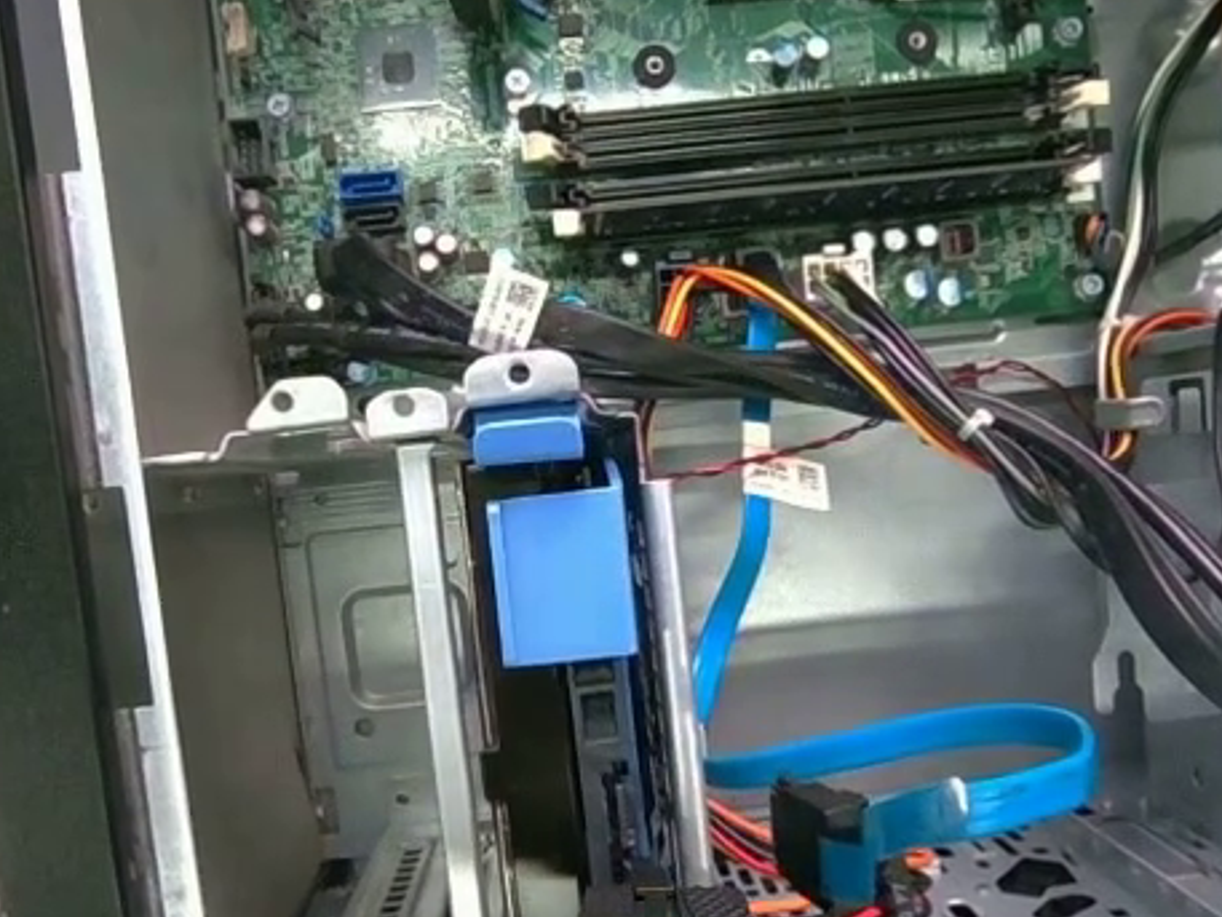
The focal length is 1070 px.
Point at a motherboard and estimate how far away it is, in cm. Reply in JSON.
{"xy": [605, 81], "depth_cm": 30.0}
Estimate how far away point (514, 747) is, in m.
0.17
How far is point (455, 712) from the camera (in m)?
0.17
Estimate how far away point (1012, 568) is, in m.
0.33
